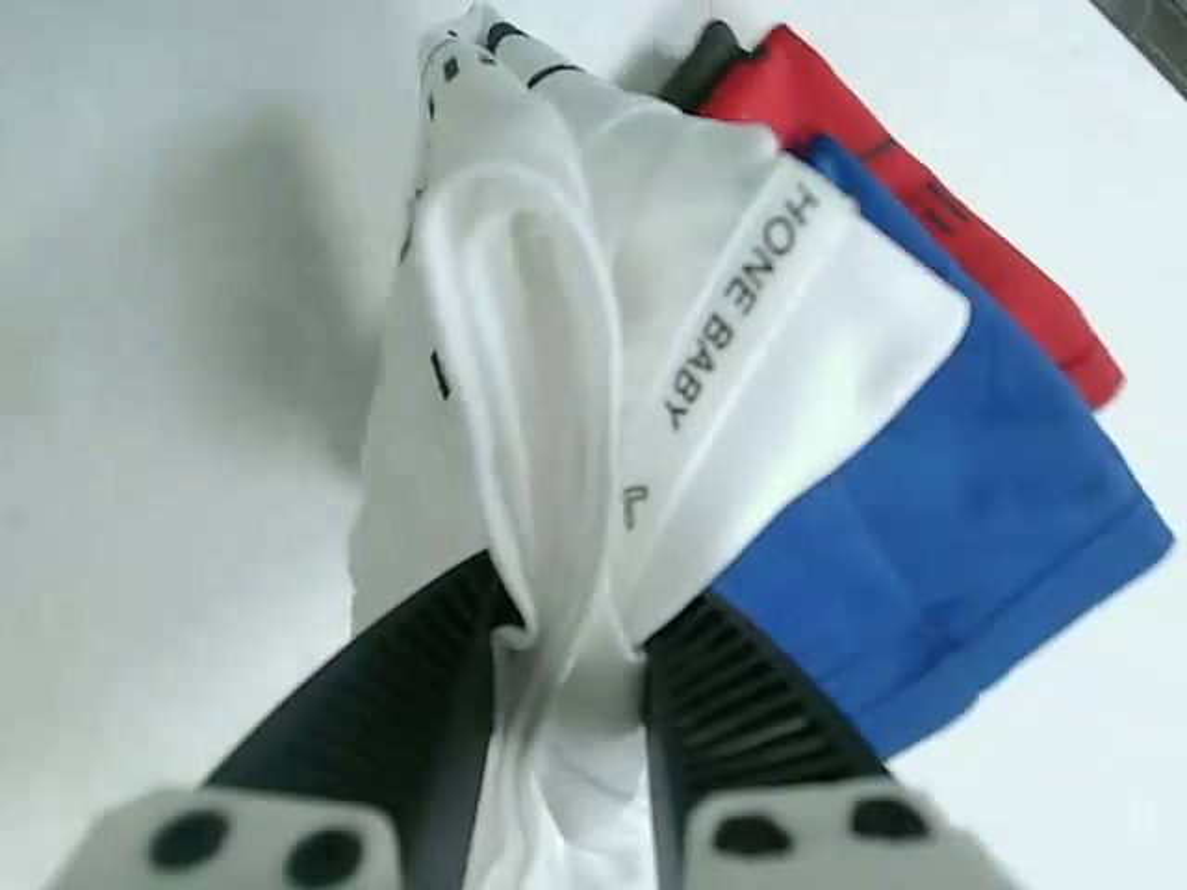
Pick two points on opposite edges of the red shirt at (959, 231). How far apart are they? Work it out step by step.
Real size ≈ 15.6 cm
Endpoints: (734, 63), (1097, 334)
Size in pixels = √((1097 − 734)² + (334 − 63)²) = 453 px
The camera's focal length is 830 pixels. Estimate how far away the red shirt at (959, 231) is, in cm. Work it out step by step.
Distance from the camera = focal length × real size ÷ size in pixels = 830 × 15.6 ÷ 453 = 28.6 cm
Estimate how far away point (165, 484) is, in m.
0.25
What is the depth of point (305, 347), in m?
0.26
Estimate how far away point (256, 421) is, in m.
0.26
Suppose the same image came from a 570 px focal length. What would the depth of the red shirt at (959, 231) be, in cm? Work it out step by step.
Distance from the camera = focal length × real size ÷ size in pixels = 570 × 15.6 ÷ 453 = 19.6 cm
